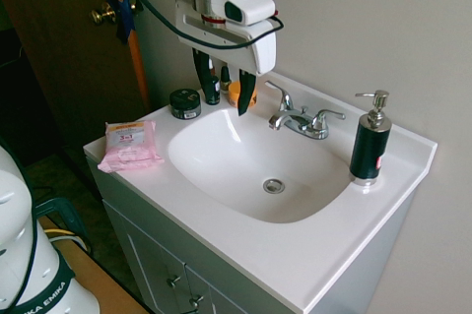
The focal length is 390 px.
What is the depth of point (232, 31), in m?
0.59
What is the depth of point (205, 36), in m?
0.63
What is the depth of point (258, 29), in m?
0.56
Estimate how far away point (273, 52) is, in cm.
59.8
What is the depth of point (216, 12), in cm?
56.0
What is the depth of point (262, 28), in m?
0.56
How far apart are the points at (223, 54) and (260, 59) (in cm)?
8.2
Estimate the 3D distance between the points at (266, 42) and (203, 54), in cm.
15.1
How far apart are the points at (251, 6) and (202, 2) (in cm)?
7.7
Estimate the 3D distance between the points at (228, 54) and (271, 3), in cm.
10.5
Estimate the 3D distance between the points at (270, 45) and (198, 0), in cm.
12.1
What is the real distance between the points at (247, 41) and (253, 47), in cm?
1.9
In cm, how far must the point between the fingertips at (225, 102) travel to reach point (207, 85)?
4.6
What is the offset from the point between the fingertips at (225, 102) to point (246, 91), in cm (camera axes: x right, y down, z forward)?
4.5, -0.6, -5.6
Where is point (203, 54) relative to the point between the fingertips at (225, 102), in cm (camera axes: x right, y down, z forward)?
-3.1, -7.2, -4.6
